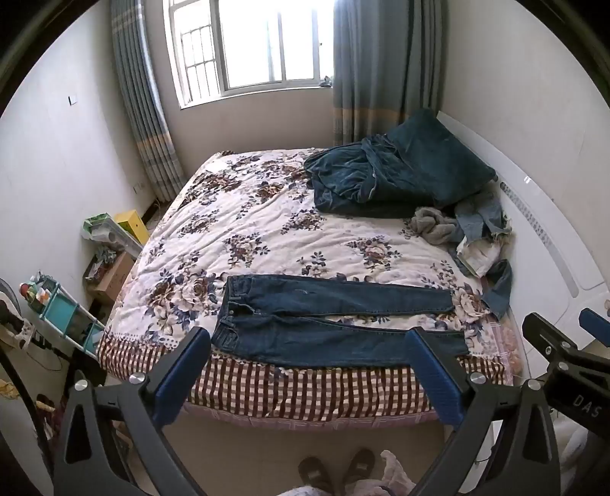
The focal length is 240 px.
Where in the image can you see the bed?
(305, 389)

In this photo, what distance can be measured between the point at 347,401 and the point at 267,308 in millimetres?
397

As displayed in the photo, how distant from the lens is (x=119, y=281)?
4.206 feet

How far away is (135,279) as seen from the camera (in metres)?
0.868

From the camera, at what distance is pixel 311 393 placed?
578 mm

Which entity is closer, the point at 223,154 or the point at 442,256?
the point at 442,256

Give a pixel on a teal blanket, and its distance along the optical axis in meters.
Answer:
(400, 175), 1.060 meters

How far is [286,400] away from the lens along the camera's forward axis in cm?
56.7

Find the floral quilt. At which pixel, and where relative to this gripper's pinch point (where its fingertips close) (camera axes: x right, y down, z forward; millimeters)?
[248,213], offset (-297, -264, 1004)

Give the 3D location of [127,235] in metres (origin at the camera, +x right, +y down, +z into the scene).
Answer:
(-1.361, -0.182, 1.380)

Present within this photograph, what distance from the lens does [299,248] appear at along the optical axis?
972 mm

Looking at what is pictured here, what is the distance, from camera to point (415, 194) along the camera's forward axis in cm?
100.8

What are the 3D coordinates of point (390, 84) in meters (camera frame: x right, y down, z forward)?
(0.618, -1.289, 1.291)

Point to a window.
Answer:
(251, 45)

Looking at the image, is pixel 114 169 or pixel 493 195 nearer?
pixel 493 195

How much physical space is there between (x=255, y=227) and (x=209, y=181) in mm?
624

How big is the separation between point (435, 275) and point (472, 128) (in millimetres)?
978

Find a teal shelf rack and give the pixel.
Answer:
(65,316)

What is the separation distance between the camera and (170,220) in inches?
45.28

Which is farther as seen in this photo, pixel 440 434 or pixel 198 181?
pixel 198 181

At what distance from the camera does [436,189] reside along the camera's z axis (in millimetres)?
989

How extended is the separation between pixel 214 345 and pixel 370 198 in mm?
871
